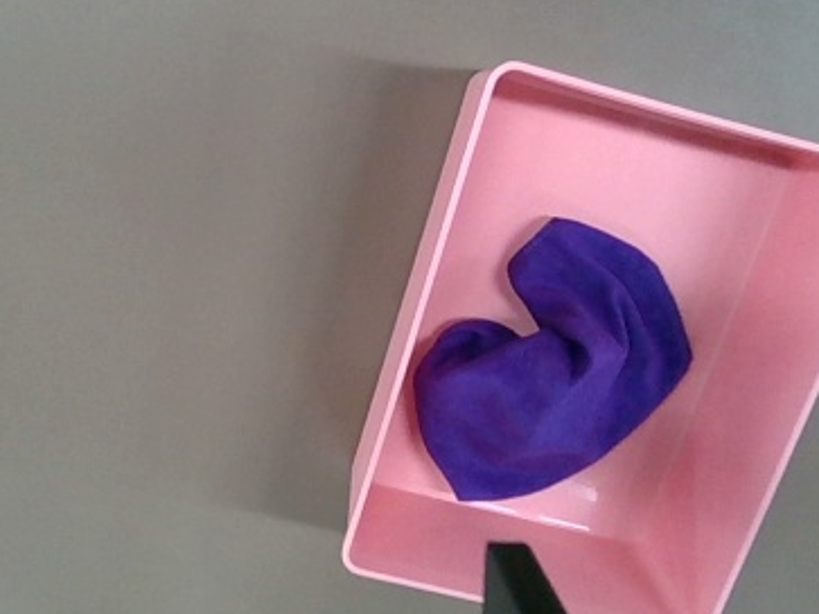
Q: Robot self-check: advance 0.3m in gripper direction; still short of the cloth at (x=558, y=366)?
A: Yep.
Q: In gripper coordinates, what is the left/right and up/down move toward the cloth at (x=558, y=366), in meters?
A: Right 0.181m; down 0.063m.
